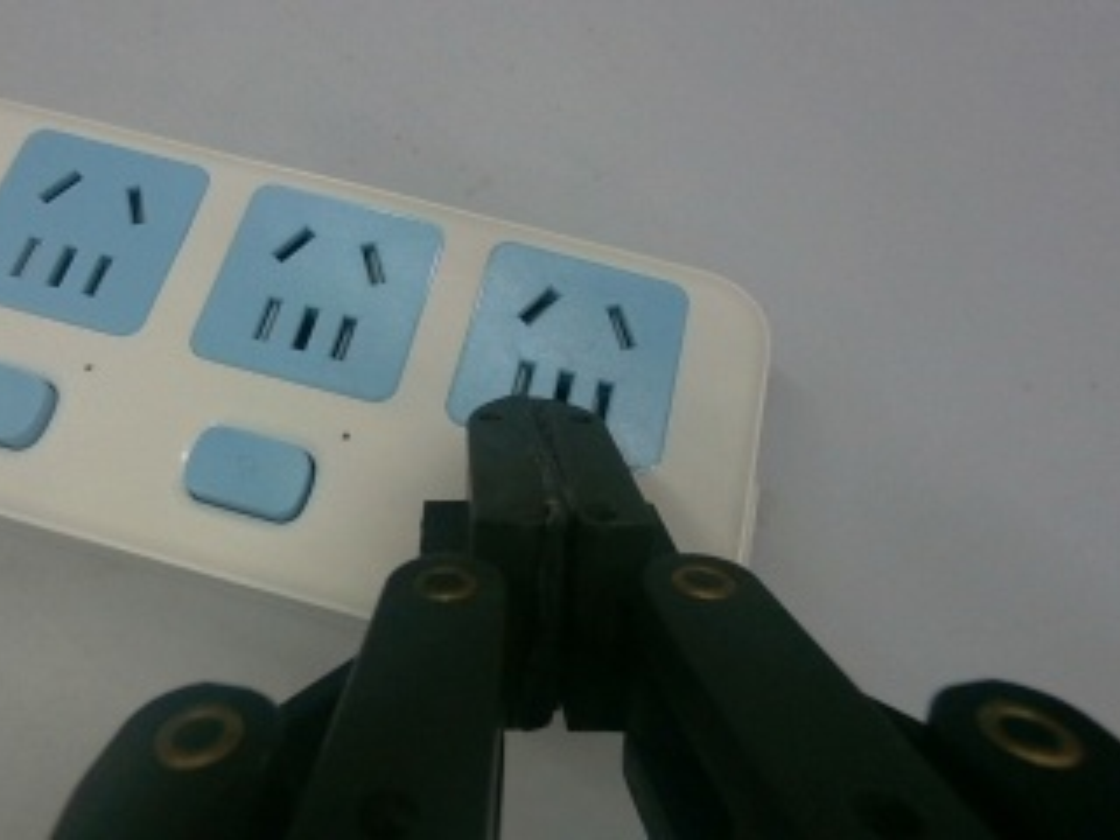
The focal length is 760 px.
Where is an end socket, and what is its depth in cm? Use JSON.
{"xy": [568, 334], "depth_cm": 12.3}
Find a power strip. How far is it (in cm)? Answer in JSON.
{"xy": [155, 421], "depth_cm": 11.6}
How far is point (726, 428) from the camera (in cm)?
11.9
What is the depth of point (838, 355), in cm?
15.7
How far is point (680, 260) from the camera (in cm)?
16.3
